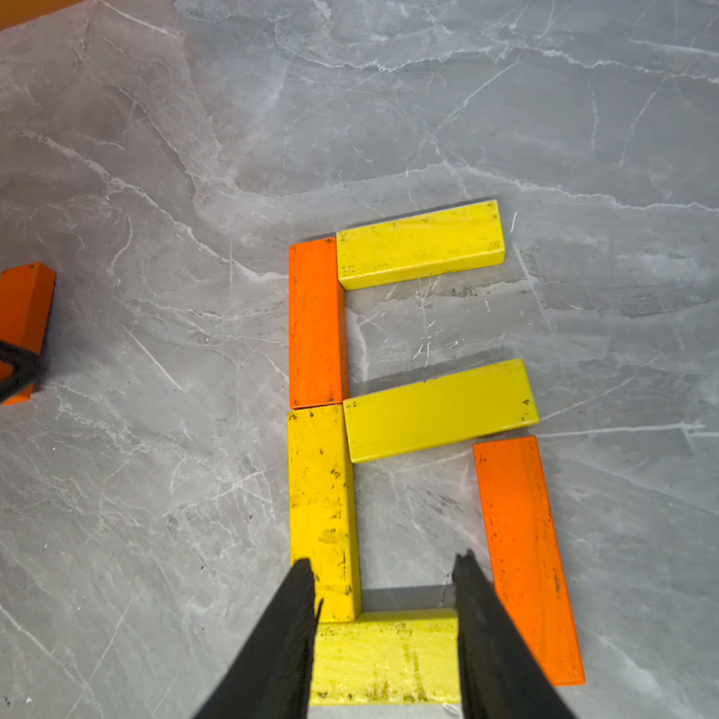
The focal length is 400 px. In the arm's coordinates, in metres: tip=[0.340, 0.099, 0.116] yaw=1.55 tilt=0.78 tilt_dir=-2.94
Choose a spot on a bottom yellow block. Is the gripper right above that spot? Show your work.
Bottom yellow block: pixel (383, 660)
Where the gripper would land: (435, 532)
Offset right in the image ≈ -0.022 m
Offset up in the image ≈ -0.046 m
Image right, in the arm's axes = (cos(yaw), sin(yaw)) = (cos(1.55), sin(1.55)) = (0.021, 1.000)
Image up, in the arm's axes = (-sin(yaw), cos(yaw)) = (-1.000, 0.021)
Move = offset right × image right + offset up × image up = -0.022 × (0.021, 1.000) + (-0.046) × (-1.000, 0.021) = (0.046, -0.023) m
New position = tip + move = (0.340, 0.099) + (0.046, -0.023) = (0.386, 0.076) m
Length of the move = √(0.046² + (-0.023)²) = 0.051 m
Lined up (within 0.02 m)? 0.051 ≥ 0.02, so no
